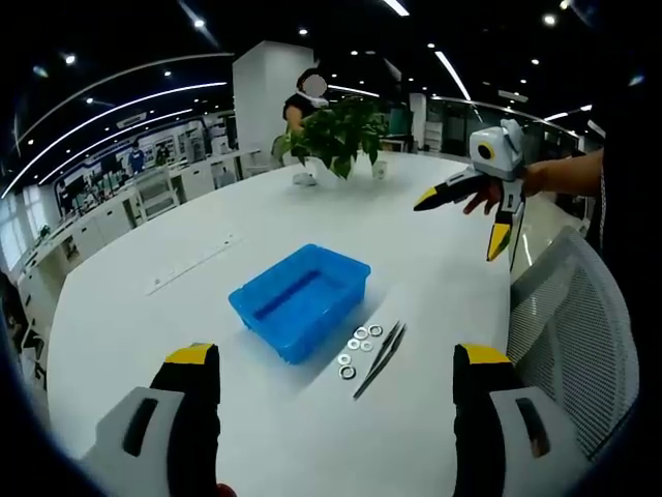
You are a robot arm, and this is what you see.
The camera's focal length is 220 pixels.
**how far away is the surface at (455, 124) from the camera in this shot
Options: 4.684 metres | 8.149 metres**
4.684 metres

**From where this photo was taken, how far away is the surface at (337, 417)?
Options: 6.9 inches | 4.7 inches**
6.9 inches

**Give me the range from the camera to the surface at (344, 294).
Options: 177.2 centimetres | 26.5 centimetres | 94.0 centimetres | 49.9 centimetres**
26.5 centimetres

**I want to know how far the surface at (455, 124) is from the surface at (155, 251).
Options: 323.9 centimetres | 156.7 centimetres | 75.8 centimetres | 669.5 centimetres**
669.5 centimetres

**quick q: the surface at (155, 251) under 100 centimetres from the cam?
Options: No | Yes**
Yes

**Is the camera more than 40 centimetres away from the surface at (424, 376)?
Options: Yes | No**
No

